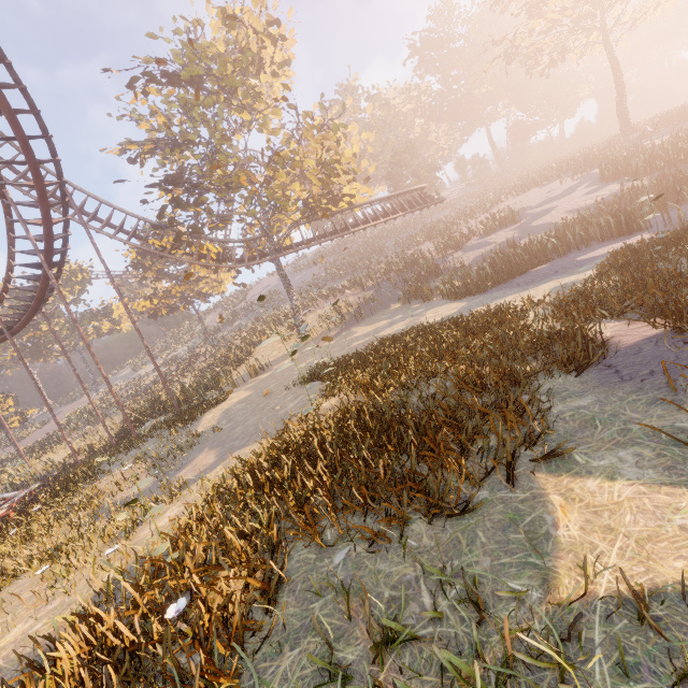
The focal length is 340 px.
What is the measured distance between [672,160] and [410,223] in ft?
135

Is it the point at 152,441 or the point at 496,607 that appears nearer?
the point at 496,607

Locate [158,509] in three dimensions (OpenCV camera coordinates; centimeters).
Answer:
(-212, 188, 393)

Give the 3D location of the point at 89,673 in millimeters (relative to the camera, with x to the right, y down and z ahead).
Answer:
(-2308, 2991, 3123)

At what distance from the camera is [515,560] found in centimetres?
264

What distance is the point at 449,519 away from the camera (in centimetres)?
334

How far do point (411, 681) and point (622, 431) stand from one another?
3089 mm

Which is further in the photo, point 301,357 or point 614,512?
point 301,357

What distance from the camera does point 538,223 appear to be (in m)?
24.0

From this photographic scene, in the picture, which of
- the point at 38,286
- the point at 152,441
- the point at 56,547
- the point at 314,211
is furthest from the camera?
the point at 314,211

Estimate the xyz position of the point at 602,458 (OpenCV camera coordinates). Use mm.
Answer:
(2488, 1102, 3311)

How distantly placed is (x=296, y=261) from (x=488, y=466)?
76.3 m

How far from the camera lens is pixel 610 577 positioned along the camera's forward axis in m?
2.25

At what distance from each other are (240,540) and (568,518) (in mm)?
3517

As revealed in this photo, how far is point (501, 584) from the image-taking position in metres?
2.51

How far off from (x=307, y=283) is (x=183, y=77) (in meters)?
32.9

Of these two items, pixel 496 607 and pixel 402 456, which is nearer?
pixel 496 607

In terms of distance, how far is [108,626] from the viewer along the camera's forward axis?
3.60 m

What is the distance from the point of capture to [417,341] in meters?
10.9

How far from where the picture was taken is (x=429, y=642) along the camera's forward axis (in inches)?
91.5

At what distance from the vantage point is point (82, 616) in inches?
145

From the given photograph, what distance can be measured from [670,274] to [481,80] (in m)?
67.9

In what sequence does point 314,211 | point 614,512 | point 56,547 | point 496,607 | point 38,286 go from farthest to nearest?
point 314,211 > point 38,286 > point 56,547 > point 614,512 > point 496,607
